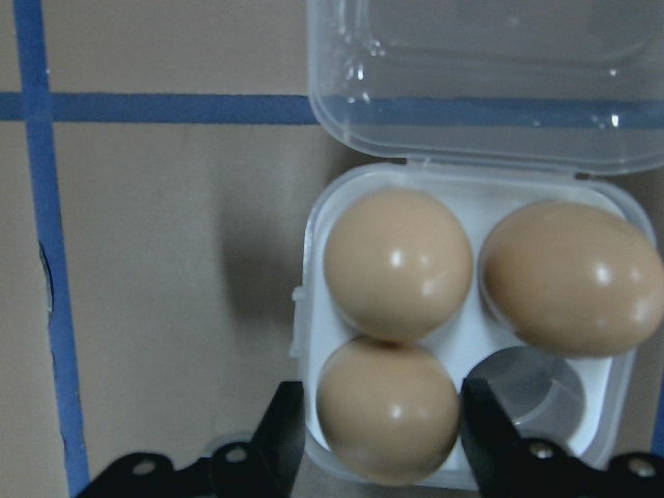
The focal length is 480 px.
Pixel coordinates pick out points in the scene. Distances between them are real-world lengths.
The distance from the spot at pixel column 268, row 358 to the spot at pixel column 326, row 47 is 12 cm.
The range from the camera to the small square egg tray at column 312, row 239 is 15 cm.
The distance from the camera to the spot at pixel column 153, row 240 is 18 cm.
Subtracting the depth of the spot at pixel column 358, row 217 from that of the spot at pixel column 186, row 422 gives 7 cm.
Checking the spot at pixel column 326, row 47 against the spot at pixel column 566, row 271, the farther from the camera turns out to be the spot at pixel column 326, row 47.
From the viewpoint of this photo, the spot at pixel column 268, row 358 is 19 cm away.
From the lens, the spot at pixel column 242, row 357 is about 19 cm away.
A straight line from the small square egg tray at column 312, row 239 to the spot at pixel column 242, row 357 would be 7 cm long.
